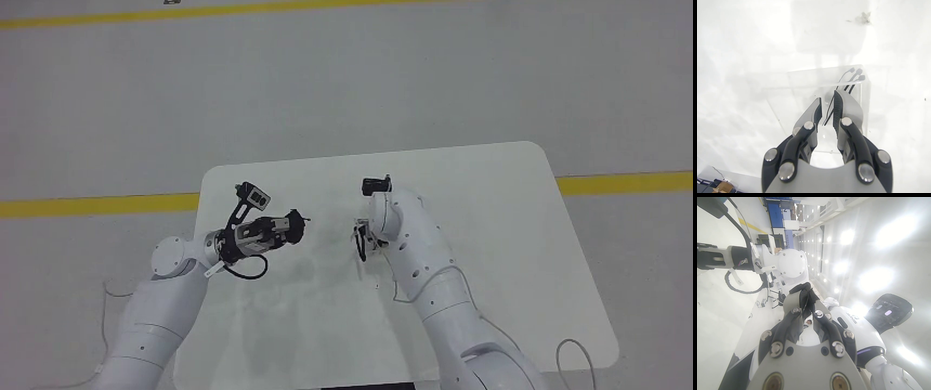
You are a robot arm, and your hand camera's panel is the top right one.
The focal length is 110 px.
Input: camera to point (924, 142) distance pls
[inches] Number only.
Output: 4.9
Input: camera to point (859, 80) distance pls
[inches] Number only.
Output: 4.3
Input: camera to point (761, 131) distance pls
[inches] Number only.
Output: 8.6
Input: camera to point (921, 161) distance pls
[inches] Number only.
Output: 5.7
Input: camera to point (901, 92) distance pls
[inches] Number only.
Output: 4.0
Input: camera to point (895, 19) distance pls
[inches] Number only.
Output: 3.0
